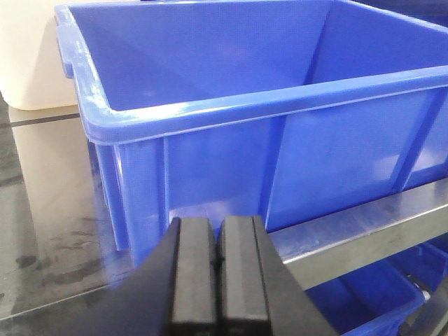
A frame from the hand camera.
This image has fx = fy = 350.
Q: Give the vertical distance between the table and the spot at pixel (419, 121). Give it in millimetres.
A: Its height is 94 millimetres.
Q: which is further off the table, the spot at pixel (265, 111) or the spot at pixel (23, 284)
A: It's the spot at pixel (265, 111).
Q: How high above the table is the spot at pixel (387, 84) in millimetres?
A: It's 149 millimetres up.
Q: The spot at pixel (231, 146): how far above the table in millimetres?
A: Its height is 119 millimetres.
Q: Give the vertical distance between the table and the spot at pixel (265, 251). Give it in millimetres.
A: It's 192 millimetres up.
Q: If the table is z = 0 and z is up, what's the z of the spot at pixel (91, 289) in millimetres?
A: It's 0 millimetres up.
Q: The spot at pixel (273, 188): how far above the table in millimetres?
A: Its height is 64 millimetres.
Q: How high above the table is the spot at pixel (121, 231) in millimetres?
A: It's 39 millimetres up.
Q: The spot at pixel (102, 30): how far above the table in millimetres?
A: Its height is 131 millimetres.
